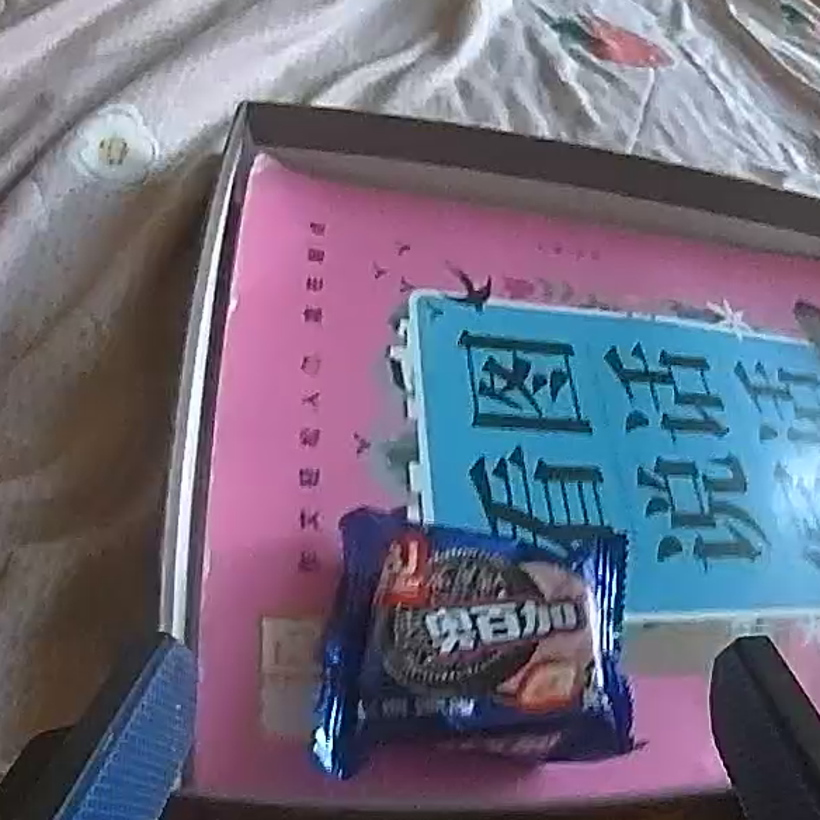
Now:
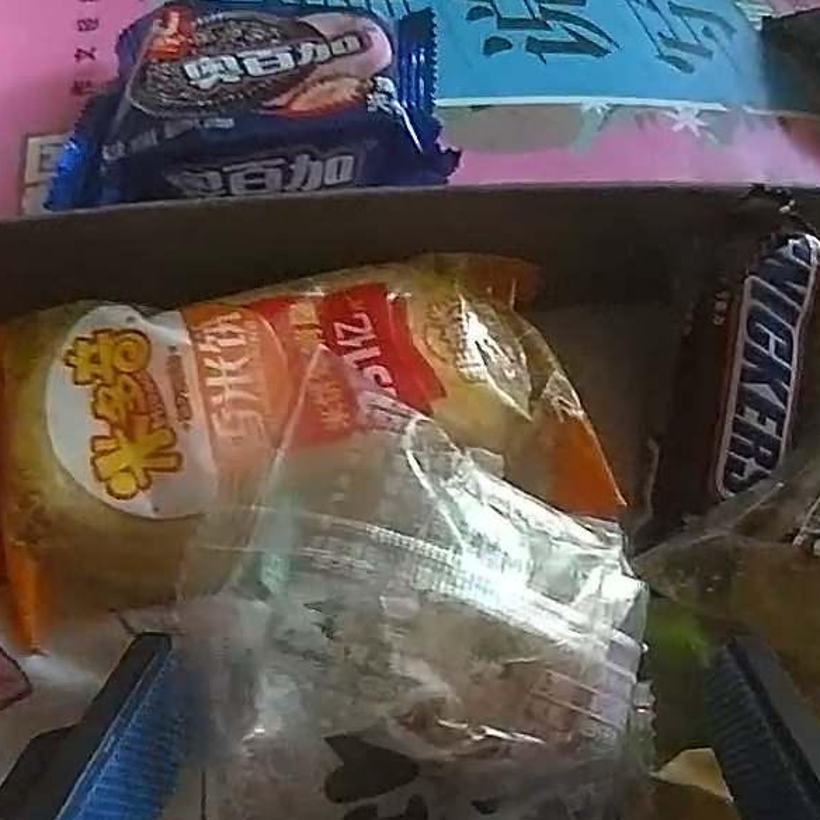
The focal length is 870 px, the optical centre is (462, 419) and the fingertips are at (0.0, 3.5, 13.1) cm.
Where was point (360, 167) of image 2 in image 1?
[564, 739]
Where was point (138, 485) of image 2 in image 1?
out of view
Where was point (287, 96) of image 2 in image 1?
[516, 680]
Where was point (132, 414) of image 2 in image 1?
out of view
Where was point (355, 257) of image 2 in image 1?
out of view
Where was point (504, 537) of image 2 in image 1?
out of view
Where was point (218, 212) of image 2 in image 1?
[465, 811]
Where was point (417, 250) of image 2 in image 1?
out of view
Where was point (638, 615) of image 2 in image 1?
out of view
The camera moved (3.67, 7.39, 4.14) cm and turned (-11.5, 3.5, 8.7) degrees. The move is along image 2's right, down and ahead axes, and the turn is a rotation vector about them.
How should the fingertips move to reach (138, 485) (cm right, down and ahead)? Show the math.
Same point in image 1: out of view, so can't triangulate
Depth by eye: about 11.3 cm
Right of the camera: about -4.4 cm
Down from the camera: about 0.9 cm
From the fingertips = (right, down, depth) - fingertips = (-4.4, 0.9, 11.3) - (0.0, 3.5, 13.1) = (-4.4, -2.6, -1.8) cm
Between the fingers? no
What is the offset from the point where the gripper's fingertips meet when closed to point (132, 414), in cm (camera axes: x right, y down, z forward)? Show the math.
Same point in image 1: out of view, so can't triangulate
Depth by eye: about 11.6 cm
Right of the camera: about -4.6 cm
Down from the camera: about -0.1 cm
From the fingertips = (right, down, depth) - fingertips = (-4.6, -0.1, 11.6) - (0.0, 3.5, 13.1) = (-4.6, -3.6, -1.5) cm
Between the fingers? no
